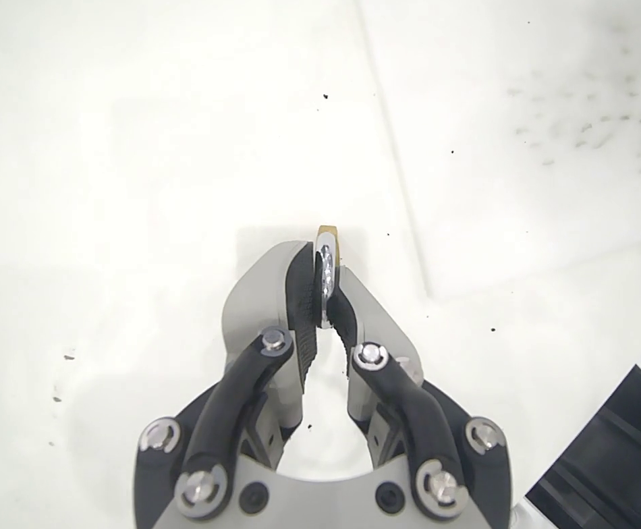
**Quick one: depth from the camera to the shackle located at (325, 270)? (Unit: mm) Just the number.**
121

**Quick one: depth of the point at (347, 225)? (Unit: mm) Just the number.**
173

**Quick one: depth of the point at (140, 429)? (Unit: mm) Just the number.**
169

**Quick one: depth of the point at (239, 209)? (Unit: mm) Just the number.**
167

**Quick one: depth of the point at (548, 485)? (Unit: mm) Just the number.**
576

